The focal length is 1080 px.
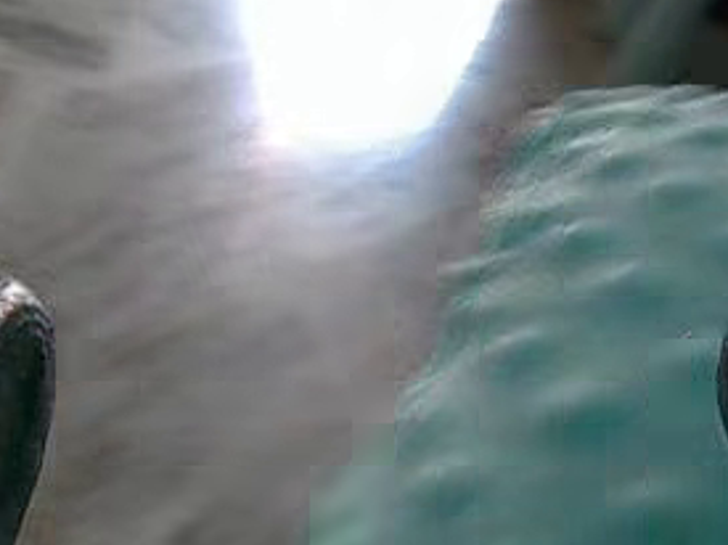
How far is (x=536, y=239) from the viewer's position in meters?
0.180

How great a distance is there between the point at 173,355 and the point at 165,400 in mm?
42

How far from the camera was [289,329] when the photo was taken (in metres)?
0.845

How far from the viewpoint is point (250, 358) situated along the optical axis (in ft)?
2.658

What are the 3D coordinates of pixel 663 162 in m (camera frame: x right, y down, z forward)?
(0.050, -0.018, 0.183)

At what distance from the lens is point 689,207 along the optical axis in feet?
0.546

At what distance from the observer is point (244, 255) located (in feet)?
2.957

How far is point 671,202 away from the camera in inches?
6.65

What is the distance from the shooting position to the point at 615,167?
187 mm

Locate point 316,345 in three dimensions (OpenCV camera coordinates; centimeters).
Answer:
(-3.6, 5.7, 83.9)

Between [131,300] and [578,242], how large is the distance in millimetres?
685

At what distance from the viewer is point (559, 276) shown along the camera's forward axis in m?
0.161

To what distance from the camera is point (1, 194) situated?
874 mm

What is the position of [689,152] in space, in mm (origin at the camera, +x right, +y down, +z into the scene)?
(55, -20, 186)
